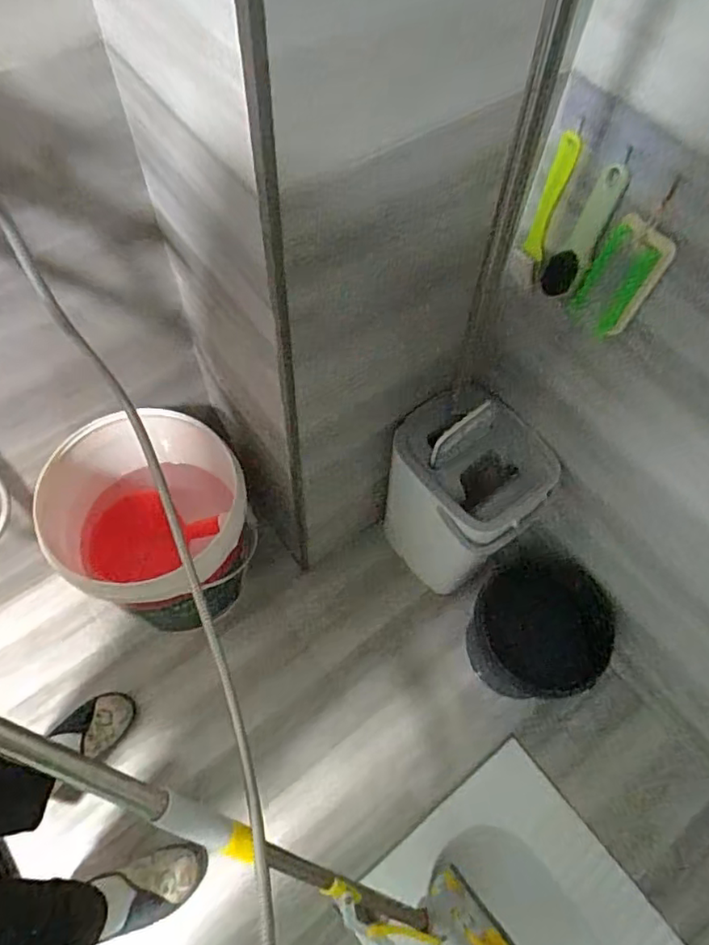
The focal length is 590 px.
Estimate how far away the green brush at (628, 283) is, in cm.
67.3
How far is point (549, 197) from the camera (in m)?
0.68
